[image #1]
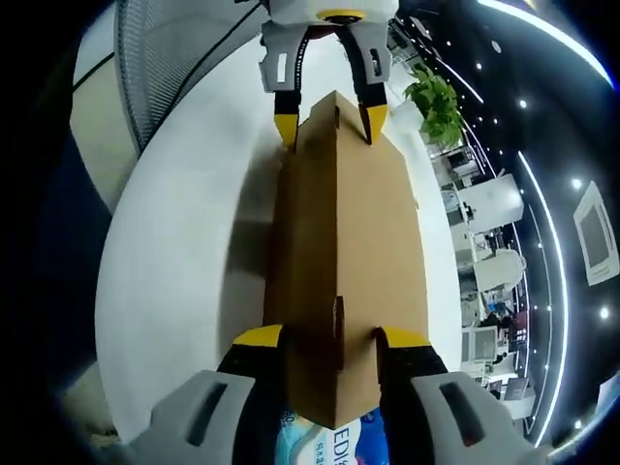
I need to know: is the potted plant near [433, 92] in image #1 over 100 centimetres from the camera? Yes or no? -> No.
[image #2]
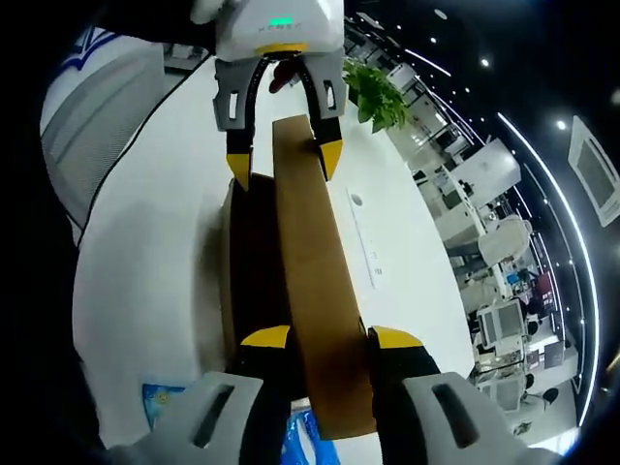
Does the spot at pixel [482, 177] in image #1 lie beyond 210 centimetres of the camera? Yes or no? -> Yes.
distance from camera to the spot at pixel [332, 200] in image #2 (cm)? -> 49.9
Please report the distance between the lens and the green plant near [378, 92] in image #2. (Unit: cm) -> 60.9
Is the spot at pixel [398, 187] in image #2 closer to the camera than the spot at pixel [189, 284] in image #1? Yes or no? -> No.
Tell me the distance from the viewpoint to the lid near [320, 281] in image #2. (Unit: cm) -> 11.8
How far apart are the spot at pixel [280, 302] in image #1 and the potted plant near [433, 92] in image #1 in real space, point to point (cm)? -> 89.3
